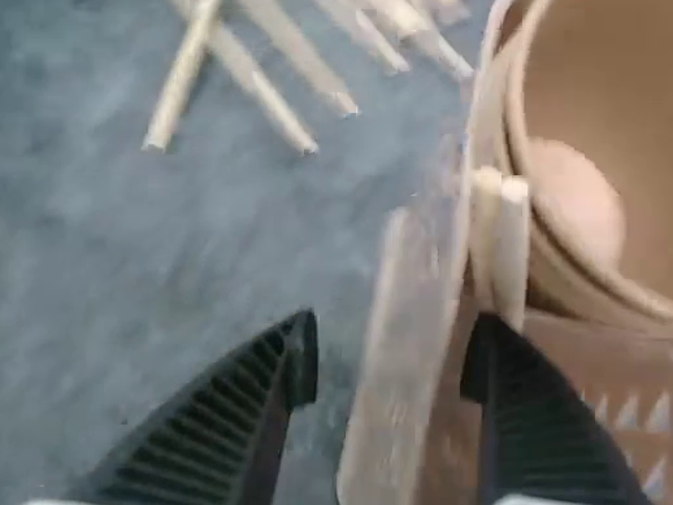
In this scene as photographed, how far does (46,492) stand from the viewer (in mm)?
209

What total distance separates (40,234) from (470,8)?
9.52 inches

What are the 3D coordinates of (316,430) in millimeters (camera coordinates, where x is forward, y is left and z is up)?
(245, 8, -73)

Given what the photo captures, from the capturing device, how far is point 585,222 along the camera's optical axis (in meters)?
0.259

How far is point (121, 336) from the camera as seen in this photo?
22.6 cm

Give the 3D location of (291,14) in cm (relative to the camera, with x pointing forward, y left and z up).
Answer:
(27.6, 2.1, 11.2)

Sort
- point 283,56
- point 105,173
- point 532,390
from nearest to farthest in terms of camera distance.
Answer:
point 532,390 → point 105,173 → point 283,56

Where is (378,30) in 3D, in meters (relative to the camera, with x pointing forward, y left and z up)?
(0.290, -0.021, 0.111)

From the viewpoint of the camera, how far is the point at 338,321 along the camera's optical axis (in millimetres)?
256

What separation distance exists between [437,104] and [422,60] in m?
0.024

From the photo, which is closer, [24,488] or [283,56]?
[24,488]

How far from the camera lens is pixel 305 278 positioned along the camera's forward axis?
255 millimetres

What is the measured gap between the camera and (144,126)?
0.243m

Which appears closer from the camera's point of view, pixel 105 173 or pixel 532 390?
pixel 532 390

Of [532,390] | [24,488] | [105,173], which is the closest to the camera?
[532,390]

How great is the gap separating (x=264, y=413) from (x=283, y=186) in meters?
0.168

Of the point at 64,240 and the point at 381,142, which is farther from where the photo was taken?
the point at 381,142

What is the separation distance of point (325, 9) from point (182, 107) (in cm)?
8.8

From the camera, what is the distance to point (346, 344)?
0.255 metres

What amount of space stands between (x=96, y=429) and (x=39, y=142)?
0.109 metres

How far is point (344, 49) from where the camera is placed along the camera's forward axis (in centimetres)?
28.3

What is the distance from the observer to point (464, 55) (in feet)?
1.013
